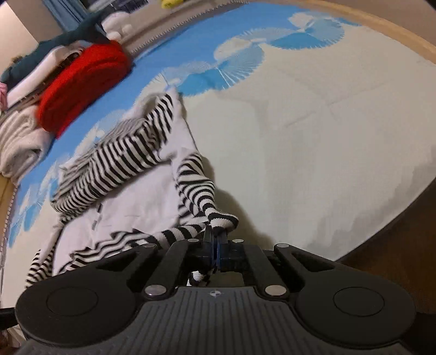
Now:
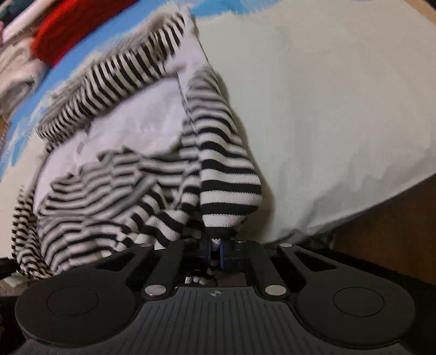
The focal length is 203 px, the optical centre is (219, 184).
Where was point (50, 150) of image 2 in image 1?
[65, 222]
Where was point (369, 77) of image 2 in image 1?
[334, 135]
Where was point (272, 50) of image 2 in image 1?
[248, 128]
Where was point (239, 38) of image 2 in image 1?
[220, 118]
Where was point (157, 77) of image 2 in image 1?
[154, 163]
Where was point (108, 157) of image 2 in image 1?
[120, 235]
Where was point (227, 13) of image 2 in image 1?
[209, 90]
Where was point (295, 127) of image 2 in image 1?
[269, 201]
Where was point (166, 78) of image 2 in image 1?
[162, 164]
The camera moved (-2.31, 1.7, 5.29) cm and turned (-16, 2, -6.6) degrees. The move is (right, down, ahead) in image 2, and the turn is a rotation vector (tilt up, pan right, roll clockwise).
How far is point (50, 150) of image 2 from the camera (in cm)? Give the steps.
Match in image 1: (65, 222)
Lens distortion: too large to triangulate
Estimated depth ≈ 33.0 cm
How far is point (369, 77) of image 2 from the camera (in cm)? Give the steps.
Match in image 1: (334, 135)
Lens distortion: too large to triangulate
Estimated depth ≈ 17.6 cm
